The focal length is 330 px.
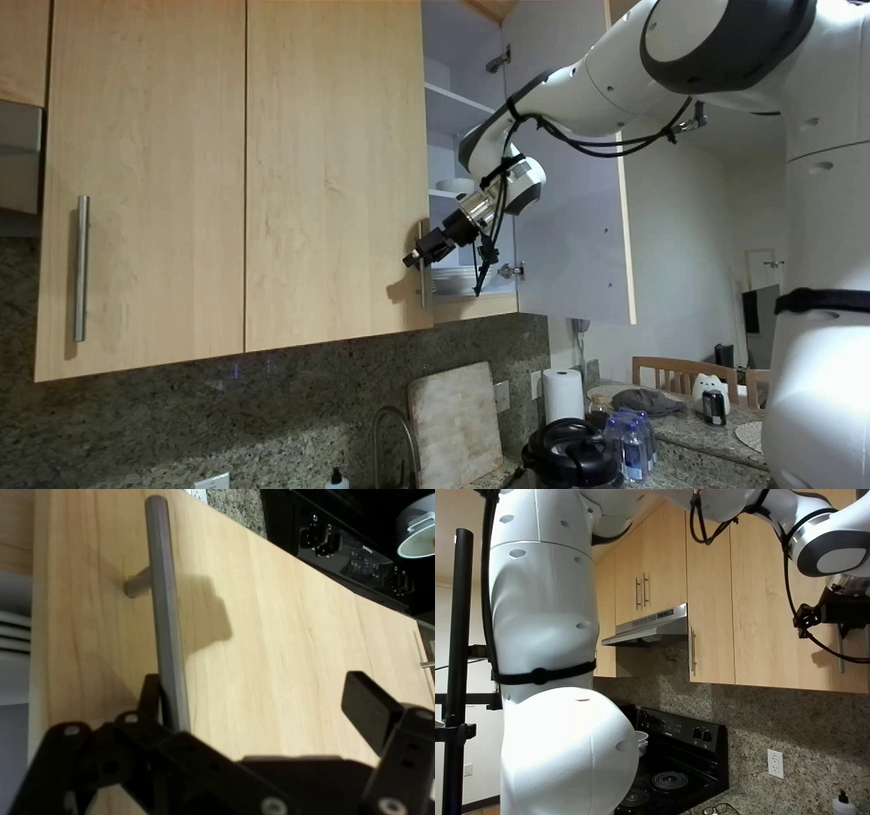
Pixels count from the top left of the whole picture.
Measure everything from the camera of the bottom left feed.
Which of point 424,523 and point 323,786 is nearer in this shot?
point 323,786

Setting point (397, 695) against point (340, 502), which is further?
point (340, 502)

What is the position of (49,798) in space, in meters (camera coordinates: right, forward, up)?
(-0.040, 0.077, -0.035)

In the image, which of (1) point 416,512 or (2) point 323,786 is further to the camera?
(1) point 416,512

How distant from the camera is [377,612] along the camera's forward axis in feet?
1.653

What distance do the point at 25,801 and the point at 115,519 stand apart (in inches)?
6.33

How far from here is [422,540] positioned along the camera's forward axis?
1206mm

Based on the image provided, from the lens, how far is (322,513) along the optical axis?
0.969 meters

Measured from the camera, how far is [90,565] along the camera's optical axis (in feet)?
0.557

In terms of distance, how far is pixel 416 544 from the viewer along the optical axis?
1222 millimetres

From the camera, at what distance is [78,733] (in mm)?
101

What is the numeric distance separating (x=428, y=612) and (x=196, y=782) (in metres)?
1.668

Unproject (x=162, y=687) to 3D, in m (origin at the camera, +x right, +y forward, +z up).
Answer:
(-0.023, 0.139, -0.015)

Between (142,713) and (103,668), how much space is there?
0.054 meters

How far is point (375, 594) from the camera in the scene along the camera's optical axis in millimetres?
1185

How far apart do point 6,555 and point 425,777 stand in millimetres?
215

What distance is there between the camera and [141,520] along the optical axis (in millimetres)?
204
